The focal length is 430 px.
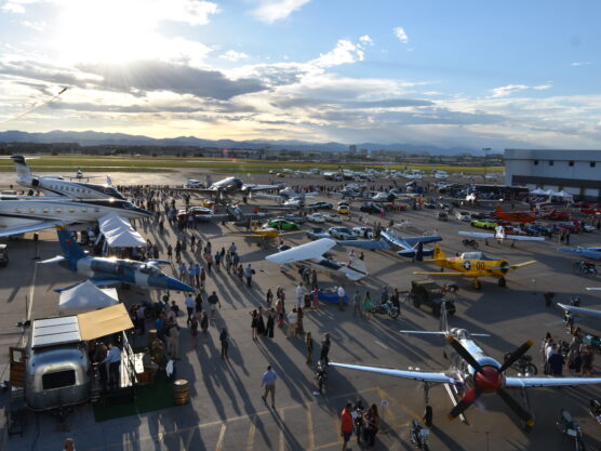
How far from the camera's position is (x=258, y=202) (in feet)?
195

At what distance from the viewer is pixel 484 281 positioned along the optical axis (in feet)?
82.5

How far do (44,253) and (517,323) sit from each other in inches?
1149

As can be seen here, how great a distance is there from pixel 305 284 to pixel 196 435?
13.2m

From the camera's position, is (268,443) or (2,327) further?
(2,327)

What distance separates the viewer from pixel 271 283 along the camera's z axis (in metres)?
23.8

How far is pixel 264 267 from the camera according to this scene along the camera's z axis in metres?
27.1

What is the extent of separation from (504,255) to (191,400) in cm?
2685

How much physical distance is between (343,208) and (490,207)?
26.1m

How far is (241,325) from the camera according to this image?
18.1 m

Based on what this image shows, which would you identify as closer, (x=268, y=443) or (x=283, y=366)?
(x=268, y=443)

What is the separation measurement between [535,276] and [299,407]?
20.5 m

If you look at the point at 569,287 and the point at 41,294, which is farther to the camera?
the point at 569,287

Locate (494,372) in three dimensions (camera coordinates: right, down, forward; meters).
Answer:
(4.99, 3.79, 11.09)

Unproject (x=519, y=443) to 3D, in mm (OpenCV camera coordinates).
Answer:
(5639, 5635, 11128)

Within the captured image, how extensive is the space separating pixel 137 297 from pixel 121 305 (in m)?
5.30

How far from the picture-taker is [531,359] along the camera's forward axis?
14.5 meters

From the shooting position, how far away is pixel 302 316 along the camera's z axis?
1741cm

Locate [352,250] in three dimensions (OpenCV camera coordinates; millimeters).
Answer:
(3874, 1852, 31826)

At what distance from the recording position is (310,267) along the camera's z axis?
24.5m

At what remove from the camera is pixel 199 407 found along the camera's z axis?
1231 cm

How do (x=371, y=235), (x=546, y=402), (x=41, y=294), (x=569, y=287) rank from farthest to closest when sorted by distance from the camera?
(x=371, y=235) → (x=569, y=287) → (x=41, y=294) → (x=546, y=402)

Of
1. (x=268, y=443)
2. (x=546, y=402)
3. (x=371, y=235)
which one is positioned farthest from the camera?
(x=371, y=235)
